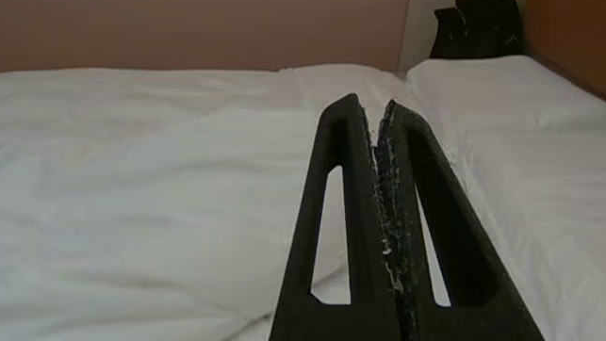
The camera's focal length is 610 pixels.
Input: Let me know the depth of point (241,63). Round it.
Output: About 2.8m from the camera.
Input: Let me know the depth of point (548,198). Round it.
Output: About 0.9m from the camera.
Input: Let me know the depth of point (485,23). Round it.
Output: About 2.1m from the camera.
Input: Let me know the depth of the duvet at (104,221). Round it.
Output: About 0.8m from the camera.
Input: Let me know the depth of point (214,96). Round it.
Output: About 1.8m from the camera.
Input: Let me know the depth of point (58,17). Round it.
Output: About 2.7m from the camera.
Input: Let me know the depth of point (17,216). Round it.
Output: Close to 0.9m.
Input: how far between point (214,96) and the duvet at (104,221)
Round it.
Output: Around 1.0m, point to point.
